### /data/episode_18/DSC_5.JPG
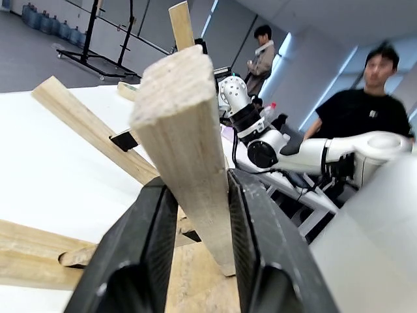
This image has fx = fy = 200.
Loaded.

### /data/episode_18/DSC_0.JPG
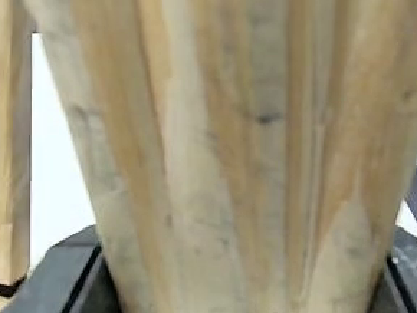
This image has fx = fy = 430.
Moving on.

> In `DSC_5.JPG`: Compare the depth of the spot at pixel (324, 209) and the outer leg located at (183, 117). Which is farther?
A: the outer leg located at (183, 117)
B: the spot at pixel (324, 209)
B
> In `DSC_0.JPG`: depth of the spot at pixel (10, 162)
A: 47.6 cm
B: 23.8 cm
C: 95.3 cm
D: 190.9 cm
B
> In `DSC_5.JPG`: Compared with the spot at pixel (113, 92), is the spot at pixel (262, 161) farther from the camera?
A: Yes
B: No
B
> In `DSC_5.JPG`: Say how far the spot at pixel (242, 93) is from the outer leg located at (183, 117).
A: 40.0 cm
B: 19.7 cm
A
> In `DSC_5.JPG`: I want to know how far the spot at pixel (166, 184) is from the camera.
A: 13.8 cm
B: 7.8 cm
B
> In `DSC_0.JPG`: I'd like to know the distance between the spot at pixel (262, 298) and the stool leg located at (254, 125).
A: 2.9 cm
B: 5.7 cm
A
